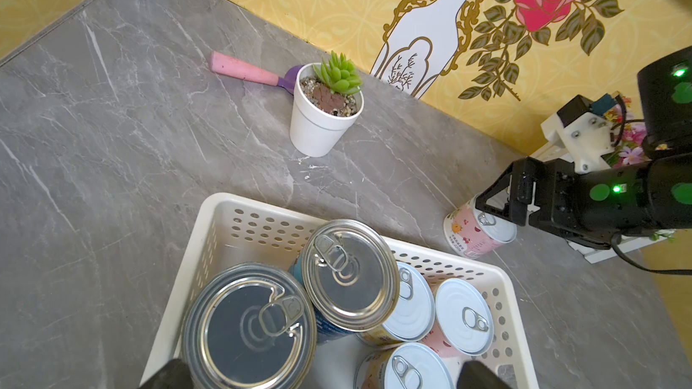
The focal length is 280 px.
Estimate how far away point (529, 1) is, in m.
0.454
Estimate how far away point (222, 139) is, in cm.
37.7
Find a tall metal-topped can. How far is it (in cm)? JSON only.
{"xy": [347, 271], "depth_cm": 22.7}
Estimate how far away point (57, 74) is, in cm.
33.7
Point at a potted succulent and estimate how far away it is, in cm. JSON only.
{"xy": [327, 101], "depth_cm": 35.7}
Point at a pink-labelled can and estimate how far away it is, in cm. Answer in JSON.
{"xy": [476, 231], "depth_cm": 39.0}
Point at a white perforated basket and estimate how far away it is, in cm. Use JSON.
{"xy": [243, 229], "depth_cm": 28.4}
